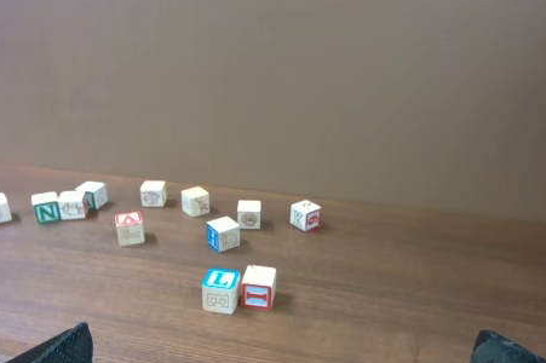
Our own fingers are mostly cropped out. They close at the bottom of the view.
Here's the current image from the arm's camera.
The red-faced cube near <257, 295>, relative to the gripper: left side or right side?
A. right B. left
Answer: B
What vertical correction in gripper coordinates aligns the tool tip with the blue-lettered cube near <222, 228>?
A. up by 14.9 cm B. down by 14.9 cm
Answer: B
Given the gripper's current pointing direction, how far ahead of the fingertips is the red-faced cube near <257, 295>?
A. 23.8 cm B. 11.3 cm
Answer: A
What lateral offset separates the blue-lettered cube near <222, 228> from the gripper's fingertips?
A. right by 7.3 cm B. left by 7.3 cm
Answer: B
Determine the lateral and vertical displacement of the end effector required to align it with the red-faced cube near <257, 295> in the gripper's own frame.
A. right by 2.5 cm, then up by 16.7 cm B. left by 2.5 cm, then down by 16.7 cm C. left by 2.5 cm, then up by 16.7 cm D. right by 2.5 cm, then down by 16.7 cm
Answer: B
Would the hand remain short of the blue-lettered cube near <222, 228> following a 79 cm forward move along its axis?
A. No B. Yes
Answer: A
